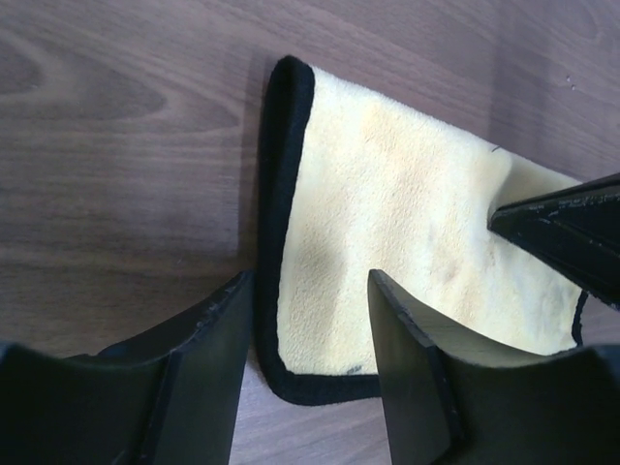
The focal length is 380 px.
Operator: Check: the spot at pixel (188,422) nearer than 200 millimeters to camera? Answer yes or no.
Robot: Yes.
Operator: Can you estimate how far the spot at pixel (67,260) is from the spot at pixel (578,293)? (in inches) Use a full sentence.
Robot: A straight line from the spot at pixel (578,293) to the spot at pixel (67,260) would be 14.4 inches long.
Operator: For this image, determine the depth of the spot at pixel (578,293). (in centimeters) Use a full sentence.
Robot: The camera sees the spot at pixel (578,293) at a depth of 31.6 centimeters.
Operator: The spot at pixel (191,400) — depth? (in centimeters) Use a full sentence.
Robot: The depth of the spot at pixel (191,400) is 7.5 centimeters.
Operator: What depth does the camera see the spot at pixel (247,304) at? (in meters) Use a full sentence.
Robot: The spot at pixel (247,304) is at a depth of 0.135 meters.
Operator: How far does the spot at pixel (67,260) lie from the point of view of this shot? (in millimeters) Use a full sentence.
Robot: The range from the camera to the spot at pixel (67,260) is 119 millimeters.
